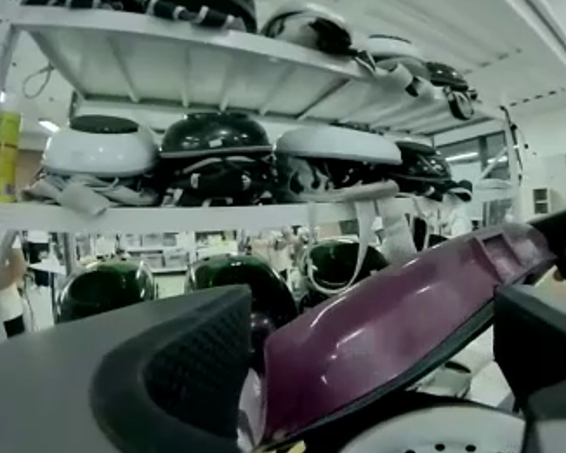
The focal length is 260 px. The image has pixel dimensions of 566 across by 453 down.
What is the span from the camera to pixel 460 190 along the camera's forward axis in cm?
76.0

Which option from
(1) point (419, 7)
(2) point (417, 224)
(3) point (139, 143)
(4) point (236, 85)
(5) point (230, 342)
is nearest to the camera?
(5) point (230, 342)

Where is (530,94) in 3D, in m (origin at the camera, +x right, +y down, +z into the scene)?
(3.604, -1.856, 2.398)

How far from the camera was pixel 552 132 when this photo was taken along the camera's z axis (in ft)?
7.825

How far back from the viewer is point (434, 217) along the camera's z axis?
2.498 ft

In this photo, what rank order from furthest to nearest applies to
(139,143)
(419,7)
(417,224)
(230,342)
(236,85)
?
(419,7) → (236,85) → (417,224) → (139,143) → (230,342)

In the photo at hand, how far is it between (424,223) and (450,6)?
184.5 centimetres

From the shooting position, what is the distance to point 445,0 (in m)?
1.175

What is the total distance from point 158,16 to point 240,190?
0.437 meters

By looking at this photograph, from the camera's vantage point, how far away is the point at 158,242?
5.020m

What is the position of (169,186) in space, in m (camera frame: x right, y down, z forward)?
(-0.261, -0.081, 0.615)

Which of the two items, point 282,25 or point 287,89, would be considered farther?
point 287,89

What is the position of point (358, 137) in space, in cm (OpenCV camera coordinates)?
(19.2, -23.2, 64.8)

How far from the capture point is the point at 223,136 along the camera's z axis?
0.594 metres

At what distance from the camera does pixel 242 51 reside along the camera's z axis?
56.9 cm

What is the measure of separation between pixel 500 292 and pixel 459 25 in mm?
2510

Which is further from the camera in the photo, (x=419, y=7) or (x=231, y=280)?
(x=419, y=7)

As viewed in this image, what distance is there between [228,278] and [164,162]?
1.170 ft

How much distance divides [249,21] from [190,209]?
1.587 feet

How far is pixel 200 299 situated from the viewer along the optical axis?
0.277 ft

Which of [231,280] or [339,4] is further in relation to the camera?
[339,4]

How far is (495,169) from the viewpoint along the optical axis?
12.429 ft

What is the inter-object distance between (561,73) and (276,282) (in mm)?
3235
